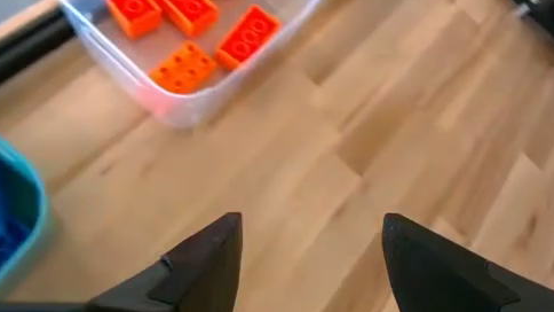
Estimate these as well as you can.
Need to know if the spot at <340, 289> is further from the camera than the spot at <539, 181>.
no
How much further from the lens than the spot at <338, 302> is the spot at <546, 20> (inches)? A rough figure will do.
7 inches
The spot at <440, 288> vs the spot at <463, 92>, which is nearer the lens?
the spot at <440, 288>
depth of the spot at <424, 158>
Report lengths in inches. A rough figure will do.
15 inches
